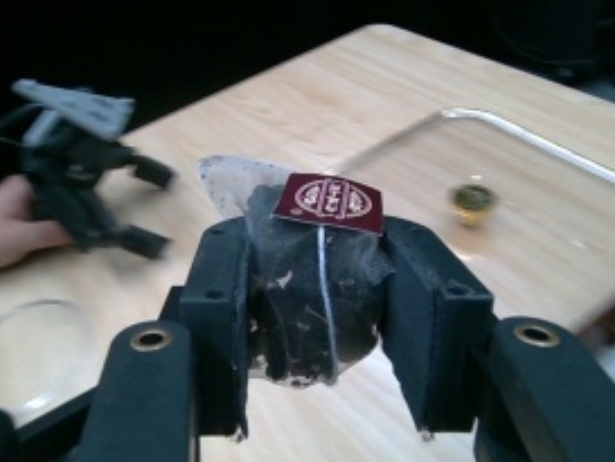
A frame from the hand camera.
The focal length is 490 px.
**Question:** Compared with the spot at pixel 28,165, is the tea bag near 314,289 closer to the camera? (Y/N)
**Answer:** Y

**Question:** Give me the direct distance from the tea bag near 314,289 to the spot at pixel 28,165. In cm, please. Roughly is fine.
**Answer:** ~35 cm

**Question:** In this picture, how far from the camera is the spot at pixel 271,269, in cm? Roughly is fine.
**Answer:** ~9 cm

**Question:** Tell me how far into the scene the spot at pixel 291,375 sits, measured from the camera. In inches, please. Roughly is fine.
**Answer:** ~4 in

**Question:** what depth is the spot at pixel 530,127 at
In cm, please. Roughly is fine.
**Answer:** ~48 cm

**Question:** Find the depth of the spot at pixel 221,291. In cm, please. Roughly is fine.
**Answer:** ~7 cm

